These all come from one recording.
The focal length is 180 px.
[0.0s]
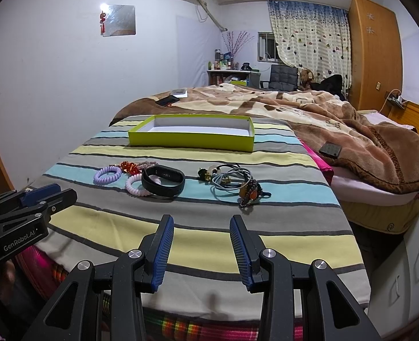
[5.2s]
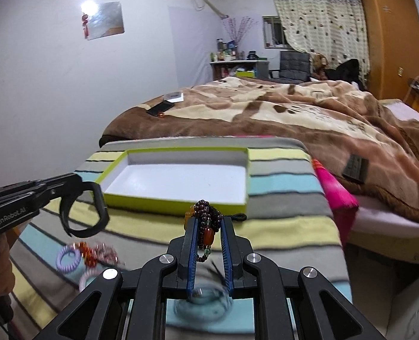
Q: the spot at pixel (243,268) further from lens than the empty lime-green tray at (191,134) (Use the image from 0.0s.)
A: no
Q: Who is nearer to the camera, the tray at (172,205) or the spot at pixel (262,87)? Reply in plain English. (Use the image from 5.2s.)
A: Should be the tray at (172,205).
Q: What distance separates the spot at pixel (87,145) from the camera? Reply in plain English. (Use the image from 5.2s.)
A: That's 1.364 m.
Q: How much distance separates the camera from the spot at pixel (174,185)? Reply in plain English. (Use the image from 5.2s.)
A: Depth: 0.326 m.
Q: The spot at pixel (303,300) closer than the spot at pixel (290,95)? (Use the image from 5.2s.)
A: yes
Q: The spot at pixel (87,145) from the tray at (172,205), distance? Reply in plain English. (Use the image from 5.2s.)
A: About 1.542 m apart.
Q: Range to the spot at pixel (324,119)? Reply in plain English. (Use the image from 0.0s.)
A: About 0.857 m.
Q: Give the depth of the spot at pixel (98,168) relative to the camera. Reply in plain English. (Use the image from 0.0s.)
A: Around 0.300 m.
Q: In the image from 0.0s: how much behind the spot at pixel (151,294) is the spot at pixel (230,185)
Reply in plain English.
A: I'd say 0.135 m.
